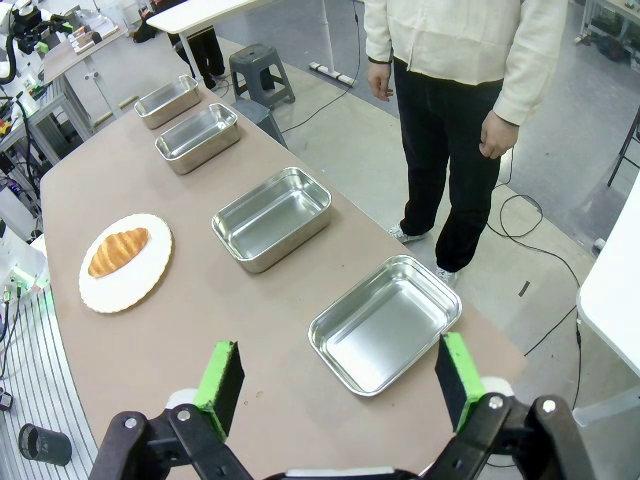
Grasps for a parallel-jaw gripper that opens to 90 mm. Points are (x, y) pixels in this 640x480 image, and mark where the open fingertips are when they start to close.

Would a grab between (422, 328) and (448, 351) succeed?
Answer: Yes

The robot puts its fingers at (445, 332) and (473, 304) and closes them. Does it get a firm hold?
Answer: No

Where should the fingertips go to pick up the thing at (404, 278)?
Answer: [[416, 346], [421, 371]]

